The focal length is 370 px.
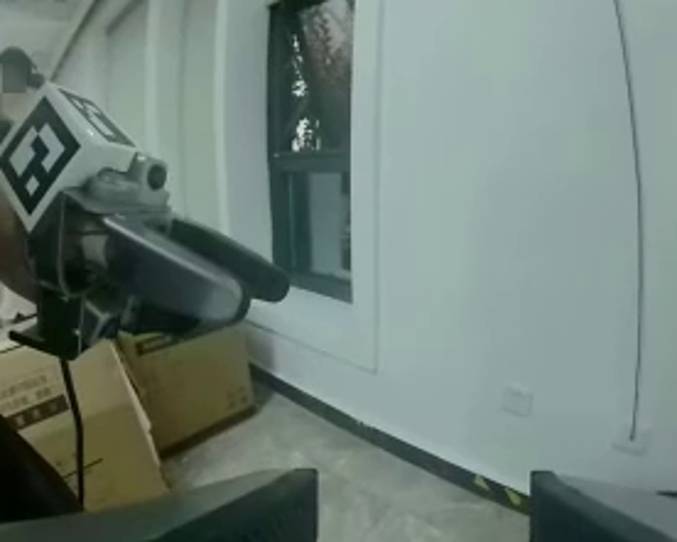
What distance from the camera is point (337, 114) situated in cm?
157.4

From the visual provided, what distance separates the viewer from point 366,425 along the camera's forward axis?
52.71 inches

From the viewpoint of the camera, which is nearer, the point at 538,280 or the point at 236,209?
the point at 538,280

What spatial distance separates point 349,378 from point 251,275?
1170mm

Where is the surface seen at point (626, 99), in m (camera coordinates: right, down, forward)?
(0.602, -0.390, 0.612)

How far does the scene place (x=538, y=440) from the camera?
0.885m

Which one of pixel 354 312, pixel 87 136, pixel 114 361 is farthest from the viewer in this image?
pixel 354 312

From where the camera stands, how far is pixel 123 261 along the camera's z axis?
0.688 feet

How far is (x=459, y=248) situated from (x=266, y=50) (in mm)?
1405

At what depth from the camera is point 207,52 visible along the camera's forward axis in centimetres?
195.1

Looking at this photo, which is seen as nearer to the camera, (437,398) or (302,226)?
(437,398)

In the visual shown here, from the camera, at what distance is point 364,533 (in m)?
0.961

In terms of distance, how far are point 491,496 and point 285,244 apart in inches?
59.19

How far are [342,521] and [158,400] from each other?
0.753m

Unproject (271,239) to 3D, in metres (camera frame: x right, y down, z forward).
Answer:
(-0.347, -0.163, 1.930)

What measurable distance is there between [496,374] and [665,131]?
0.753m

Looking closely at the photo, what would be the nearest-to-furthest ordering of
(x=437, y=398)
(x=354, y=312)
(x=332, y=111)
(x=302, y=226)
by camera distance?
(x=437, y=398)
(x=354, y=312)
(x=332, y=111)
(x=302, y=226)

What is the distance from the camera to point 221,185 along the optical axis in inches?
68.26

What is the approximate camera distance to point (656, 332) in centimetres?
64.0

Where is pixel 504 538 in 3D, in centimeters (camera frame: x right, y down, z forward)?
(45.9, 80.1, 87.0)

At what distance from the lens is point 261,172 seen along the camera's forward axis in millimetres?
1816

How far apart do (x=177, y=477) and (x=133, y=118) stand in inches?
101.39
